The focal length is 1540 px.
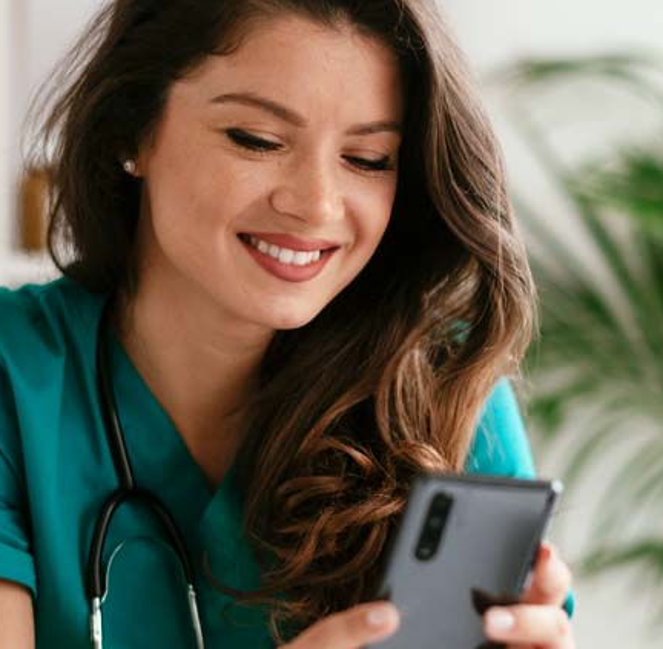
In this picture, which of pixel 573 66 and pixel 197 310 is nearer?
pixel 197 310

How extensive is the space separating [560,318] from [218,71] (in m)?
1.38

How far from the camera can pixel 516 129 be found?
263cm

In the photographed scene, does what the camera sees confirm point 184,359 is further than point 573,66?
No

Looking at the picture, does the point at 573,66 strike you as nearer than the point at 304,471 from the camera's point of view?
No

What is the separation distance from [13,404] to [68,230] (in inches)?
9.5

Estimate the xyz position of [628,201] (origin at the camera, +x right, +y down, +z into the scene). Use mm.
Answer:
(467, -193, 2452)

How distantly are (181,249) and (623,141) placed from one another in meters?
1.50

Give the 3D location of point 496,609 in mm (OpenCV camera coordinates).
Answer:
(97, 168, 904)

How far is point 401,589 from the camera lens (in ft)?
2.85

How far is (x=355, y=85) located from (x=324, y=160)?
64 mm

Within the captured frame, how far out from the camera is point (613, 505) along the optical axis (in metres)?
2.63

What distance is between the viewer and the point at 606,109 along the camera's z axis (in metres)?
2.64

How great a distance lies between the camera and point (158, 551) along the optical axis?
4.23ft

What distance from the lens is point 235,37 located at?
1.24m

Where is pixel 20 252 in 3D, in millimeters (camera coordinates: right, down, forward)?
(-453, -105, 2254)

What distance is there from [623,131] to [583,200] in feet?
0.60

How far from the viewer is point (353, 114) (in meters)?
1.22

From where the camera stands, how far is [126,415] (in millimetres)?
1344

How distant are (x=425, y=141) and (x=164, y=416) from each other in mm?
329

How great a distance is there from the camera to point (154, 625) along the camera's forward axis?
128cm
